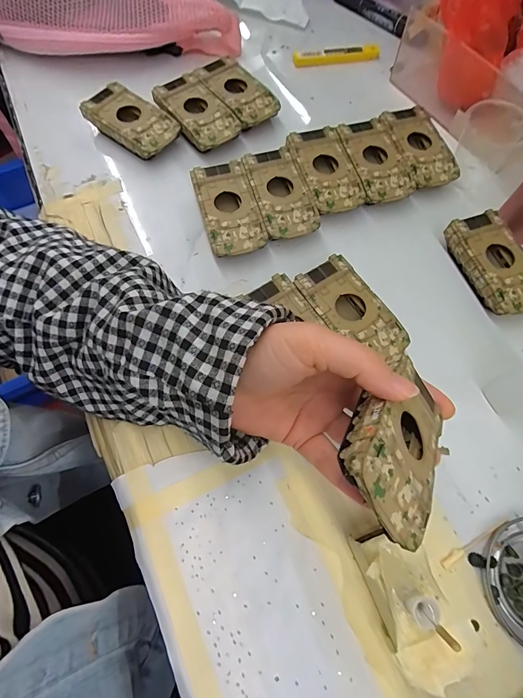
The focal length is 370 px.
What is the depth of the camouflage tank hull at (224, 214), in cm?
33.9
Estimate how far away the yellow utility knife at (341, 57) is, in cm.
44.3
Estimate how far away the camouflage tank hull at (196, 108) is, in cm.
38.6
